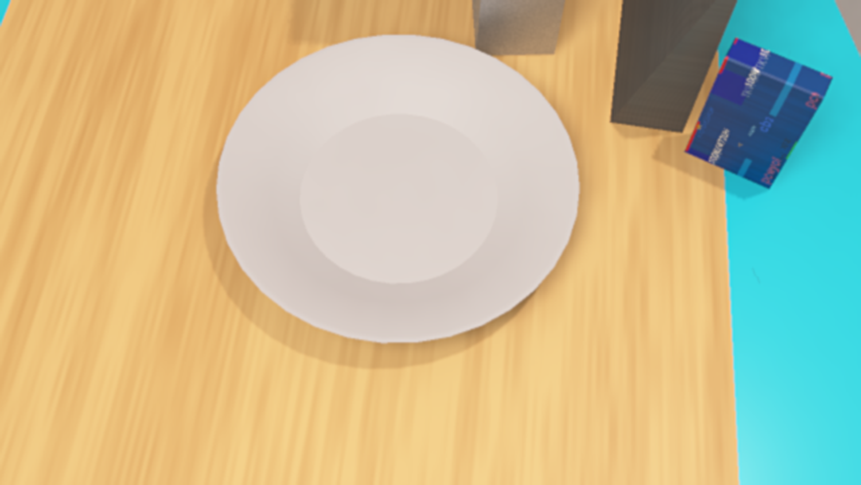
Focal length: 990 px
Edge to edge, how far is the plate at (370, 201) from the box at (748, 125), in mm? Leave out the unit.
62
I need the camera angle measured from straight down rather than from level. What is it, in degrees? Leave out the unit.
29
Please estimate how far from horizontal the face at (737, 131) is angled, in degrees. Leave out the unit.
90
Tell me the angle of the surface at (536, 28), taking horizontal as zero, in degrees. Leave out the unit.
90
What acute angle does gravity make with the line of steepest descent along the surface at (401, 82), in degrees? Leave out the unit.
62
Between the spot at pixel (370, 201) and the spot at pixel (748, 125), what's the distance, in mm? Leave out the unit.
182
